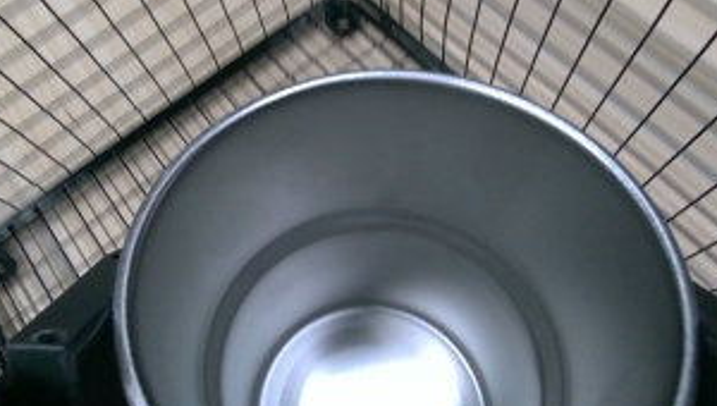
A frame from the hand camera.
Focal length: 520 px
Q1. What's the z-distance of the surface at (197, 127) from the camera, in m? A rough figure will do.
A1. 0.22m

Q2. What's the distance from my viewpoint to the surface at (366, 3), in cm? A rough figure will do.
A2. 23cm

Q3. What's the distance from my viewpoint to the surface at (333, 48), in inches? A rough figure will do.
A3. 9in

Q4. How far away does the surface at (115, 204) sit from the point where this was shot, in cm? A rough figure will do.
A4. 21cm

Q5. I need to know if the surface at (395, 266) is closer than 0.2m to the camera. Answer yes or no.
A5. yes

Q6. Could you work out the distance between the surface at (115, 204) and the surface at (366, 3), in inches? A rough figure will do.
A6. 5in

